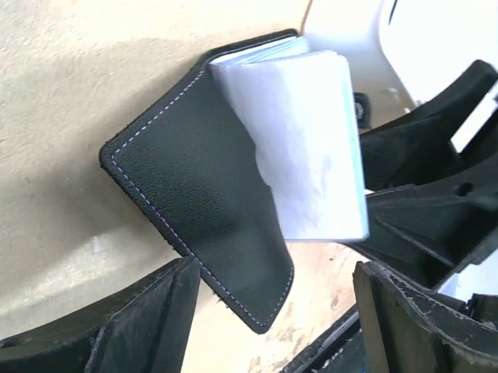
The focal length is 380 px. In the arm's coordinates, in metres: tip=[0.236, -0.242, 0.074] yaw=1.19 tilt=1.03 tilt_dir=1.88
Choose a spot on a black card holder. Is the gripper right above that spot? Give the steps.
Black card holder: at (177, 160)
Spot straight below the gripper: (232, 251)
Gap right in the image ~ -0.017 m
Gap up in the image ~ 0.040 m
Image right, in the arm's axes = (cos(yaw), sin(yaw)) = (cos(1.19), sin(1.19)) = (0.372, 0.928)
Image up, in the arm's axes = (-sin(yaw), cos(yaw)) = (-0.928, 0.372)
Move = gap right * image right + gap up * image up = -0.017 * (0.372, 0.928) + 0.040 * (-0.928, 0.372) = (-0.043, -0.001) m
Target = tip + move = (0.236, -0.242) + (-0.043, -0.001) = (0.193, -0.243) m
Distance to move = sqrt((-0.043)**2 + (-0.001)**2) = 0.043 m
Lined up (within 0.02 m)? 0.043 >= 0.02, so no
